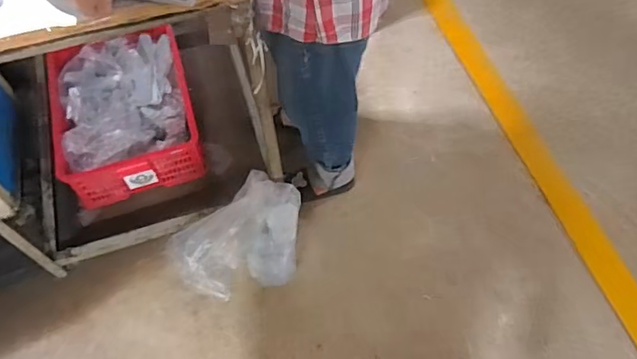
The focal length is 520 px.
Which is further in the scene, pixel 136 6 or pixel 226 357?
pixel 226 357

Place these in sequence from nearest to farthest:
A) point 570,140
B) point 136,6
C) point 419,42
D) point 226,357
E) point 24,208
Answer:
point 136,6
point 226,357
point 24,208
point 570,140
point 419,42

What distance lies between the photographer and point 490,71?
190.5 cm

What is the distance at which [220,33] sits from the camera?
954 millimetres

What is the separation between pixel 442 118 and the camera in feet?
6.02

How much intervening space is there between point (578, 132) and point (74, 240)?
1.65 metres

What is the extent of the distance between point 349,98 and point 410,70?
80.7 centimetres

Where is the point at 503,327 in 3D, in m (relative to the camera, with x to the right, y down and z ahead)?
(0.528, 0.421, 1.489)

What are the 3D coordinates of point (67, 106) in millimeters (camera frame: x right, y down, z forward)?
(-812, -235, 1688)

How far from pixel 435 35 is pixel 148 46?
1.09 metres

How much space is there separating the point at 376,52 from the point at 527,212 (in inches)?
34.60

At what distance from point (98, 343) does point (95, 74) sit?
87.4cm

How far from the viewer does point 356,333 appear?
1.49 meters

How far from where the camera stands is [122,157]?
1.66m

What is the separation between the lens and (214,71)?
192.7 centimetres

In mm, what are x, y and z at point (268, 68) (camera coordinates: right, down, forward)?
(-115, -257, 1207)

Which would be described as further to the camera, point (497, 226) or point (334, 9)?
point (497, 226)

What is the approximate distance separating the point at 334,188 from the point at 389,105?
0.44 m

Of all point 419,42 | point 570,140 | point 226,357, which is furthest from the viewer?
point 419,42

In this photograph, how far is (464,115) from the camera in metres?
1.82

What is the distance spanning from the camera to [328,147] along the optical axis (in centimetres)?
141.8

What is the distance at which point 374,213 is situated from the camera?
5.455 feet

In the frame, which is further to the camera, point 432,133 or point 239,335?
point 432,133
